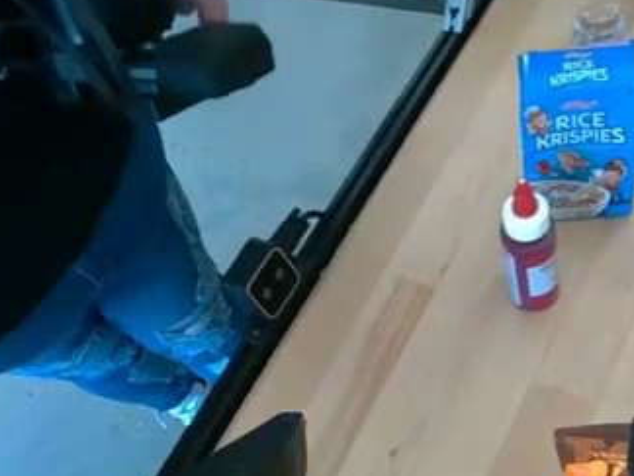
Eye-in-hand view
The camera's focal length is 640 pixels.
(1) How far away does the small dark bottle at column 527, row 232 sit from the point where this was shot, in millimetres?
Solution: about 377 millimetres
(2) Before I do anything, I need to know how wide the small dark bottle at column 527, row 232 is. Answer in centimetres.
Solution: about 3.1 centimetres
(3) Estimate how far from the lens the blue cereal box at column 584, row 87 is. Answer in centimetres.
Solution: about 37.5 centimetres
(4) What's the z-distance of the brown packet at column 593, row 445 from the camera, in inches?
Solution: about 11.7 inches
